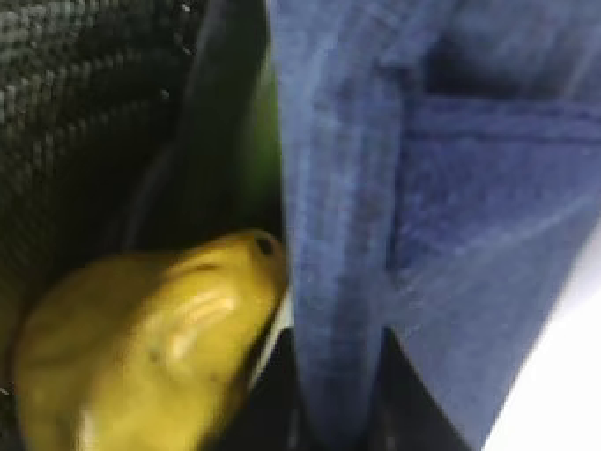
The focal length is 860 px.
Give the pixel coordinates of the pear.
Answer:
[136, 372]

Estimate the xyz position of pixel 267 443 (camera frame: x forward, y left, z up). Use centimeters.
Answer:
(8.8, 0.3, -2.2)

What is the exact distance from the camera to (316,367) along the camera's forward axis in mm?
101

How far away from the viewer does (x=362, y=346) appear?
0.352 ft

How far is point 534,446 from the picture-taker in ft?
1.028

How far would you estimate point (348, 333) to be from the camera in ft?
0.345

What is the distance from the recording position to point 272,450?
8.7 cm

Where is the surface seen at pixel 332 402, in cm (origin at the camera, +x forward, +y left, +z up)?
(9.6, -0.4, -2.0)

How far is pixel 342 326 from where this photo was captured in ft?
0.344

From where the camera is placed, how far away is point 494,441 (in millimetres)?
320

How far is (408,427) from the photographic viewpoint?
0.090 meters
